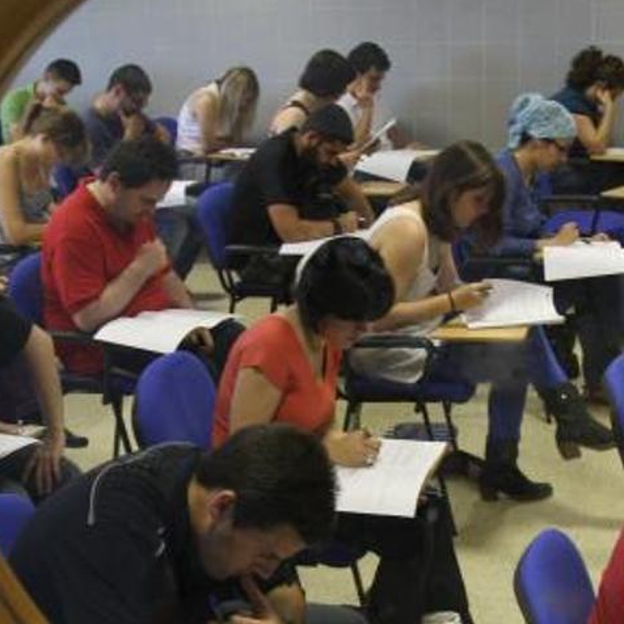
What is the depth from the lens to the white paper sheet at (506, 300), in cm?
368.4
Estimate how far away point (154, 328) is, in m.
3.59
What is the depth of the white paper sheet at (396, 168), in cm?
597.7
